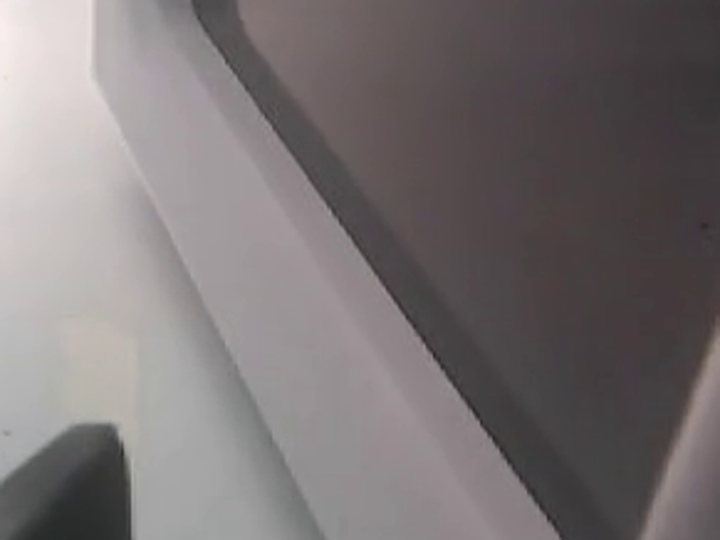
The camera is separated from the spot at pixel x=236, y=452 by 31 centimetres.
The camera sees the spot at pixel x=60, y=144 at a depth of 42 centimetres.
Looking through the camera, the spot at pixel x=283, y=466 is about 31 centimetres away.
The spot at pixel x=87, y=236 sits 38 centimetres from the camera.
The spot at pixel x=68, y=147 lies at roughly 42 centimetres from the camera.
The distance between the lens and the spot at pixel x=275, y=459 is 31 centimetres.
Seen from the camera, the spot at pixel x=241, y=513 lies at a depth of 30 centimetres.
